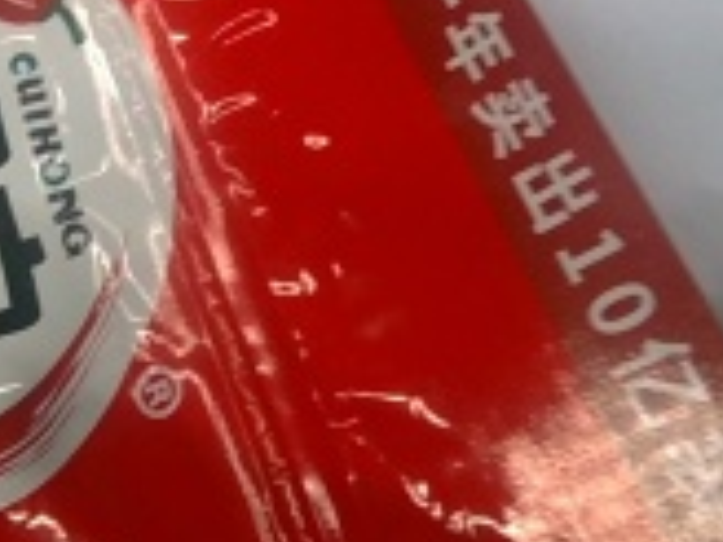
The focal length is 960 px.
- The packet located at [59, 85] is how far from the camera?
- The depth is 11.6 cm.
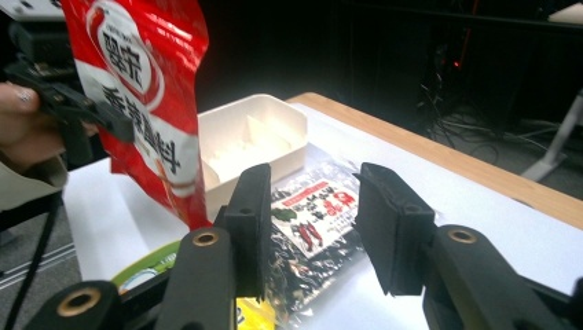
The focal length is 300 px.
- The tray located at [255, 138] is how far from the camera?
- The depth is 54.1 cm.
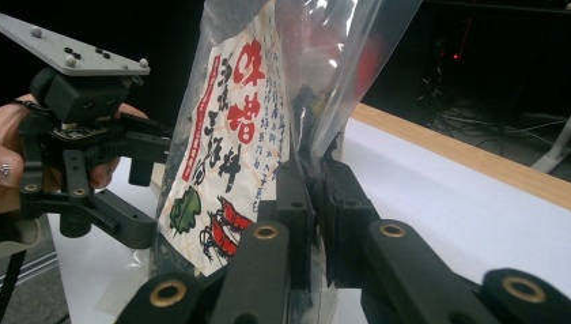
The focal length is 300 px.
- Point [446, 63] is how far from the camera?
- The depth is 181.9 cm.
